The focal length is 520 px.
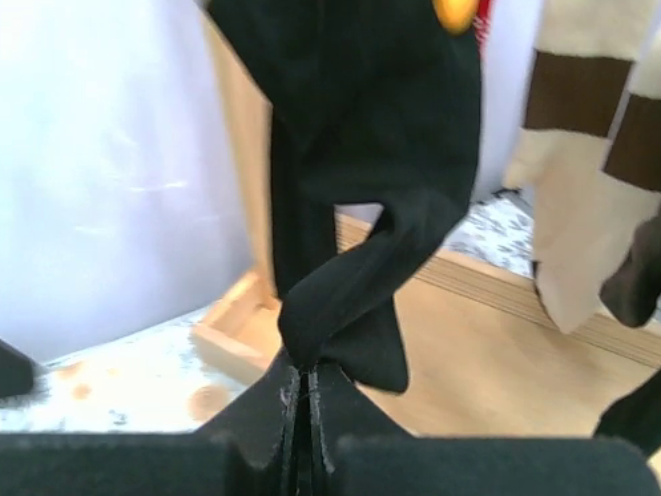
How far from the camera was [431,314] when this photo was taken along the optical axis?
1.941 ft

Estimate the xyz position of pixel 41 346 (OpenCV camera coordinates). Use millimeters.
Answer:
(-351, 120, 613)

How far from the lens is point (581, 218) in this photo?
443mm

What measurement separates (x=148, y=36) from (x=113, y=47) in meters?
0.032

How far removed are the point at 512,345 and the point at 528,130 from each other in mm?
230

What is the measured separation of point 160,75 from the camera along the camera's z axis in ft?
1.618

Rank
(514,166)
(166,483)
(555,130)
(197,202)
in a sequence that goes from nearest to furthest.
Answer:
(166,483), (555,130), (514,166), (197,202)

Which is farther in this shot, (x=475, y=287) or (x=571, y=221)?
(x=475, y=287)

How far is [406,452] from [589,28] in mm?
431

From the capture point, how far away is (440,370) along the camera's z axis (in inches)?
21.15

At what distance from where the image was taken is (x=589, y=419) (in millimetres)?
490

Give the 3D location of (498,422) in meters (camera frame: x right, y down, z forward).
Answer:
(0.159, 0.166, 0.492)

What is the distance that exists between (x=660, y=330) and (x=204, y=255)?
0.495 m

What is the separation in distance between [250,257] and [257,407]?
58.7cm

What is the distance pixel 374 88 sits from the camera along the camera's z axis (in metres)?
0.124

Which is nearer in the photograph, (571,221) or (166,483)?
(166,483)

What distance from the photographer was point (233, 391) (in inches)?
21.06

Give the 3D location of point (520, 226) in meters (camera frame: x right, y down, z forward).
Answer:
(0.251, -0.027, 0.703)

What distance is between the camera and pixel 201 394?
533 millimetres

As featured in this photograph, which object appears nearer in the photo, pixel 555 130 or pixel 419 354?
pixel 555 130

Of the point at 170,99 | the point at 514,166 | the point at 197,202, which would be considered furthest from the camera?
the point at 197,202

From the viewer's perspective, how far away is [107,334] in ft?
2.102
